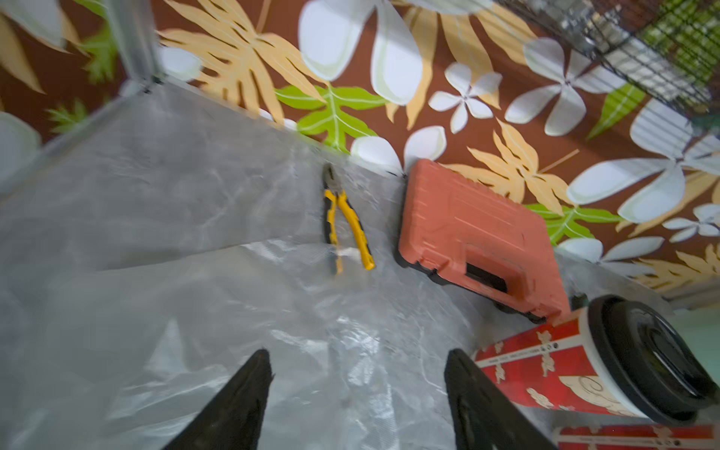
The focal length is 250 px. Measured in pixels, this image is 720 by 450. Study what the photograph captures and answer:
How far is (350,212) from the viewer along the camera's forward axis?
37.1 centimetres

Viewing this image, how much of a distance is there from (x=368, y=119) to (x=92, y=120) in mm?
403

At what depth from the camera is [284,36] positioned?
1.185 feet

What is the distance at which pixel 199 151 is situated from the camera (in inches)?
13.96

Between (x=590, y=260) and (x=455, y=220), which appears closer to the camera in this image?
(x=455, y=220)

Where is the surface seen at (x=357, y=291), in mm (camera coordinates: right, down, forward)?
(0, 83, 328)

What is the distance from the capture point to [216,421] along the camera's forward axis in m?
0.063

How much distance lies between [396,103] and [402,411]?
0.392m

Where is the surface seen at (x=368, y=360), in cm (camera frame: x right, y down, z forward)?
(1.2, 14.7, 29.0)

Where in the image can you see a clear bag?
(291, 304)

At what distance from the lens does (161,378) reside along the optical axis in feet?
0.730

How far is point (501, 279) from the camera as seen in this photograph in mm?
386

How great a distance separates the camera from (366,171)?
1.482 feet

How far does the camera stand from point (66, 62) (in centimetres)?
31.5

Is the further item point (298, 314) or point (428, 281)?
point (428, 281)

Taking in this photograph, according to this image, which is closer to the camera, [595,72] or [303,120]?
[595,72]

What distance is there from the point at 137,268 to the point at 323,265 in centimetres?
19.5

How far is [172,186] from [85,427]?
226 millimetres
